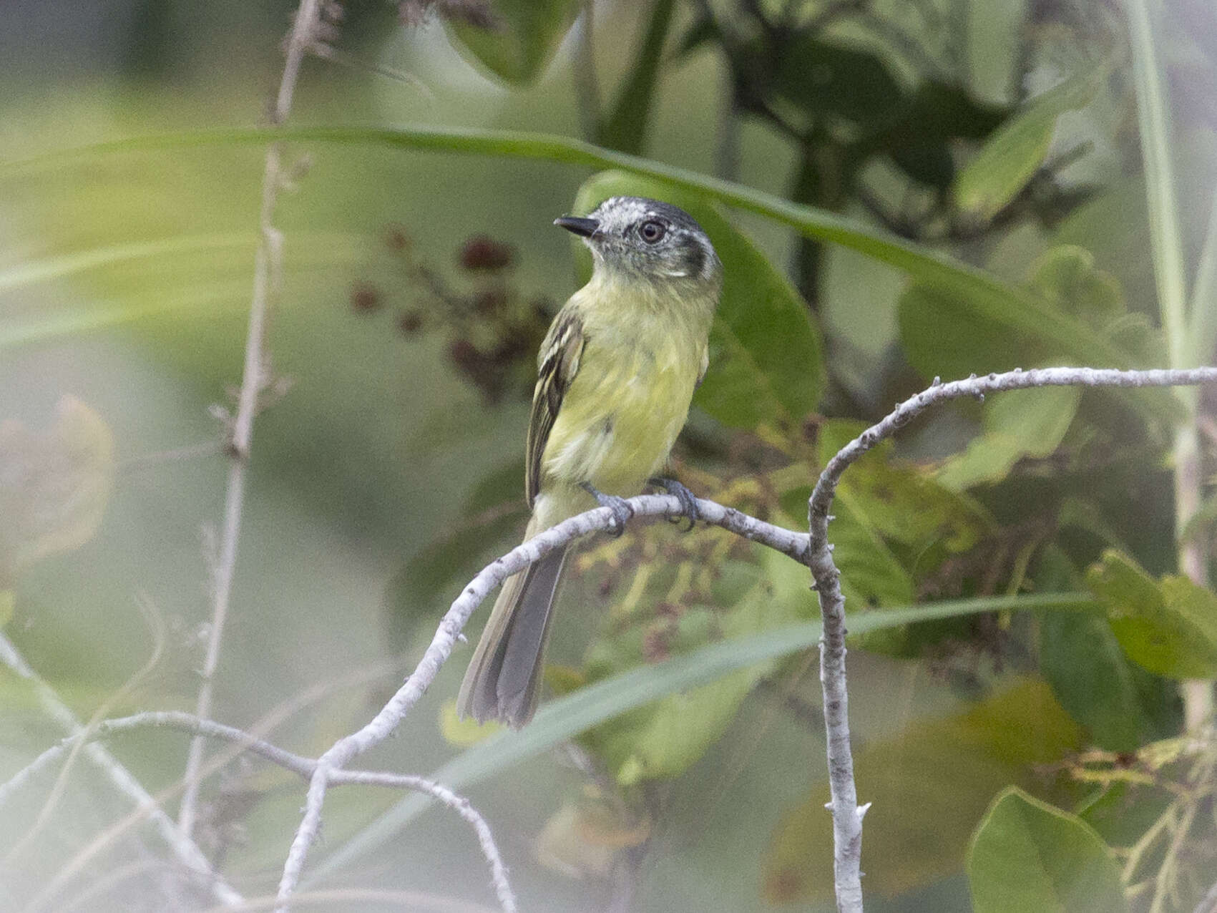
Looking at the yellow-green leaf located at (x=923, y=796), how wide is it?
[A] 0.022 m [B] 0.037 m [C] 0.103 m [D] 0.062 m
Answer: B
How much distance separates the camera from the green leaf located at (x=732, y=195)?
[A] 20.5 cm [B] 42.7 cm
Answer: B
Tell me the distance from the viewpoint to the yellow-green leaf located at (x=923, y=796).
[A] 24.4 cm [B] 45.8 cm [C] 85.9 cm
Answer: B
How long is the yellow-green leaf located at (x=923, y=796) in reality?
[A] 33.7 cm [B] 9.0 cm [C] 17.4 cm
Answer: B
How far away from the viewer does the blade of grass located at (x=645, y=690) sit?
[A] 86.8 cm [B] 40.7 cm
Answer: B
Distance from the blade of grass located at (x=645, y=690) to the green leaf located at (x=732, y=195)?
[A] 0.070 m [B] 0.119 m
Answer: B
